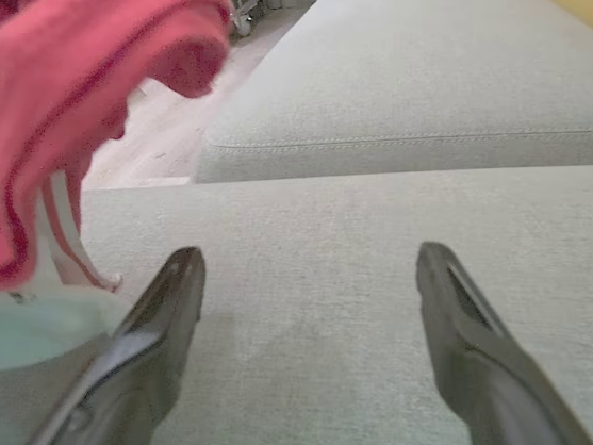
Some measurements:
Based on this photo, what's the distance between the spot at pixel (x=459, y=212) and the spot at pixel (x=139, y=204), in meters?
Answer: Around 0.228 m, point to point.
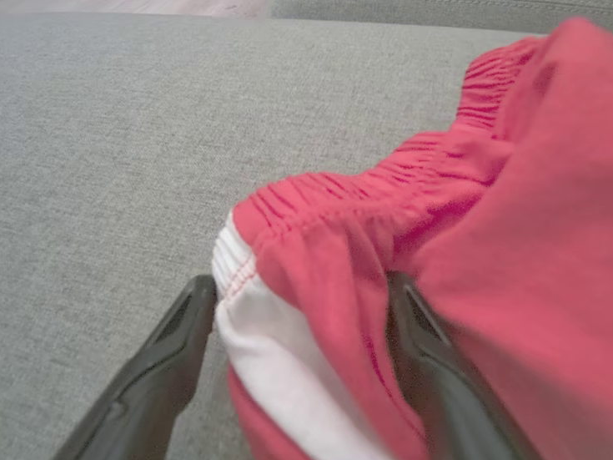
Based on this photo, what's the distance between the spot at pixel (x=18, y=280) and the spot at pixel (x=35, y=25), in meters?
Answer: Around 0.259 m, point to point.
